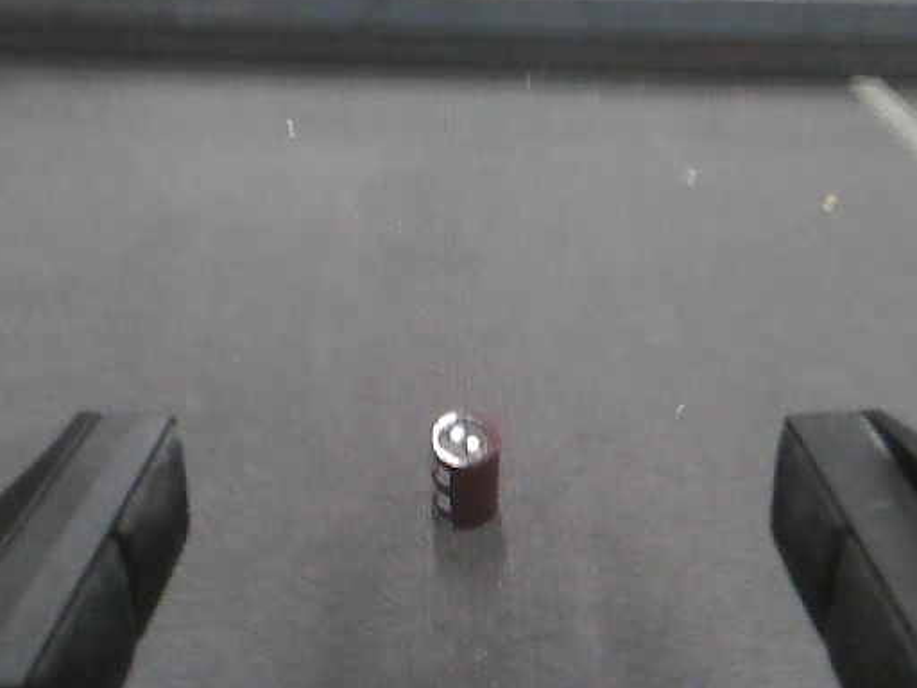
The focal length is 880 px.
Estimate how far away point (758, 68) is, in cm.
85.3
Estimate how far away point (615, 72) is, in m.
0.840
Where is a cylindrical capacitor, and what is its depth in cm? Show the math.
Pixel: (462, 472)
Endpoints: (465, 414), (465, 529)
Apparent size = 529 - 414 = 115 px
Actual size ≈ 5.2 cm
Distance = focal length · actual size / apparent size = 880 · 5.2 / 115 = 39.8 cm
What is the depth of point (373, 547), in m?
0.397
